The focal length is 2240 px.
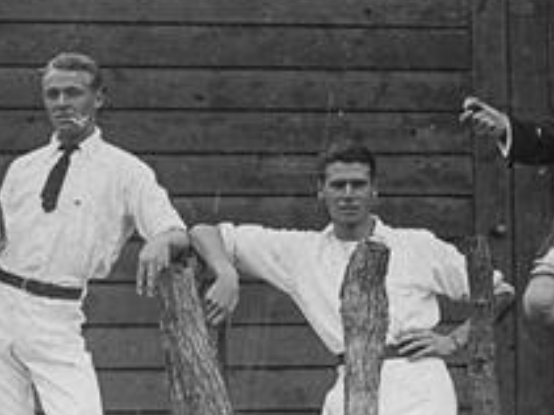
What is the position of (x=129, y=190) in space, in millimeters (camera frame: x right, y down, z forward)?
(-531, -62, 8078)

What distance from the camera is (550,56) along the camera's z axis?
9939mm

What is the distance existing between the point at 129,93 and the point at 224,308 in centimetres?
272

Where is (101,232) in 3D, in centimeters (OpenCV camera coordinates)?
(-64, 9, 809)

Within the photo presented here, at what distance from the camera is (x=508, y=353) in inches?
391

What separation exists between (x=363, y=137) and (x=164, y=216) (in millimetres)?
1884

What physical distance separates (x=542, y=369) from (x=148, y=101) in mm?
2118

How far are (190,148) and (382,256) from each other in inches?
141

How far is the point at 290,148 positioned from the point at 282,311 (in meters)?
0.71

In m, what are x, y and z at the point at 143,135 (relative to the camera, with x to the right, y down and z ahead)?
(-0.58, -0.31, 9.61)

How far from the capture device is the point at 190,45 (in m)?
9.67

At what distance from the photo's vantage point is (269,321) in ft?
31.8

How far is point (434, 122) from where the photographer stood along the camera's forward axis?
32.3 ft

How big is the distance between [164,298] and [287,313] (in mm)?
3339

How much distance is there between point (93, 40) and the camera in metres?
9.58

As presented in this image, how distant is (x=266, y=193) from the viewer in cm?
970

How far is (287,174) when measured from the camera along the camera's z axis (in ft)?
31.9

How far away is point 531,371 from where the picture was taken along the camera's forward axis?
9930mm
